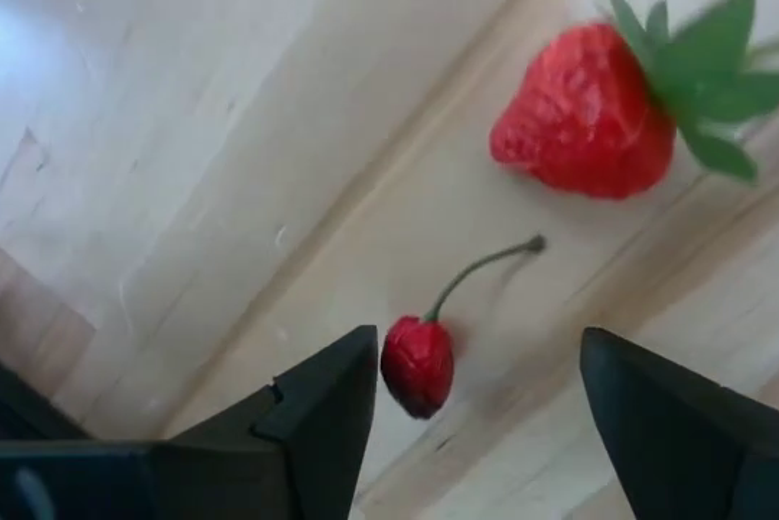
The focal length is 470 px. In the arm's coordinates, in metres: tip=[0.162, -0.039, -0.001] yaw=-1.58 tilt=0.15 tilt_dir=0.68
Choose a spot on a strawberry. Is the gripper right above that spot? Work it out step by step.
Strawberry: at (593, 109)
Spot straight below the gripper: (481, 334)
Error right in the image ≈ 0.019 m
Error up in the image ≈ 0.051 m
Image right, in the arm's axes = (cos(yaw), sin(yaw)) = (cos(-1.58), sin(-1.58)) = (-0.009, -1.000)
Image up, in the arm's axes = (-sin(yaw), cos(yaw)) = (1.000, -0.009)
Move = error right × image right + error up × image up = 0.019 × (-0.009, -1.000) + 0.051 × (1.000, -0.009) = (0.051, -0.019) m
Goal = tip + move = (0.162, -0.039) + (0.051, -0.019) = (0.213, -0.058) m
Length of the move = √(0.051² + (-0.019)²) = 0.054 m
Lined up (within 0.02 m)? 0.054 ≥ 0.02, so no
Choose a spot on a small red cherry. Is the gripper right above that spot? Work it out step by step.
Small red cherry: at (417, 364)
Spot straight below the gripper: (481, 334)
Error right in the image ≈ -0.013 m
Error up in the image ≈ 0.000 m
Image right, in the arm's axes = (cos(yaw), sin(yaw)) = (cos(-1.58), sin(-1.58)) = (-0.009, -1.000)
Image up, in the arm's axes = (-sin(yaw), cos(yaw)) = (1.000, -0.009)
Move = error right × image right + error up × image up = -0.013 × (-0.009, -1.000) + 0.000 × (1.000, -0.009) = (0.000, 0.013) m
Goal = tip + move = (0.162, -0.039) + (0.000, 0.013) = (0.162, -0.026) m
Length of the move = √(0.000² + 0.013²) = 0.013 m
Lined up (within 0.02 m)? 0.013 < 0.02, so yes
